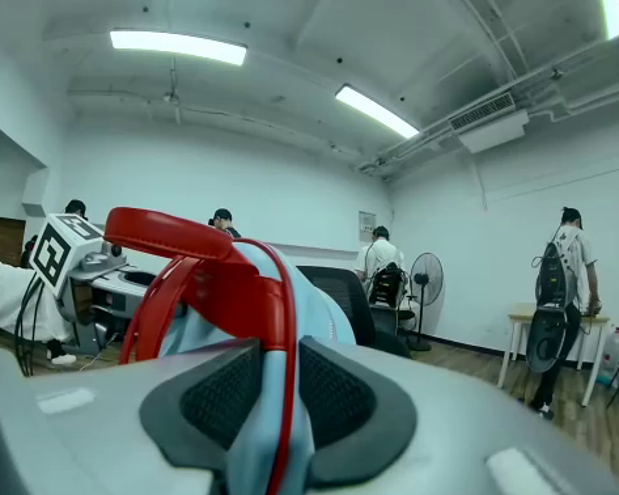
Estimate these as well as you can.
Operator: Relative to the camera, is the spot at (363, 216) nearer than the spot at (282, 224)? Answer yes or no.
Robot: no
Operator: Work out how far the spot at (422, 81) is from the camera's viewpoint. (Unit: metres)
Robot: The depth is 1.96 m.
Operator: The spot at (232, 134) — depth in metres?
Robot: Its depth is about 2.55 m.
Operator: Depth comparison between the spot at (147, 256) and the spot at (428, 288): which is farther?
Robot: It's the spot at (428, 288).
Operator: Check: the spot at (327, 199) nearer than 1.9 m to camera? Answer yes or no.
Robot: no
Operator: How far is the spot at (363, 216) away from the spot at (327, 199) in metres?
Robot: Close to 0.81 m.
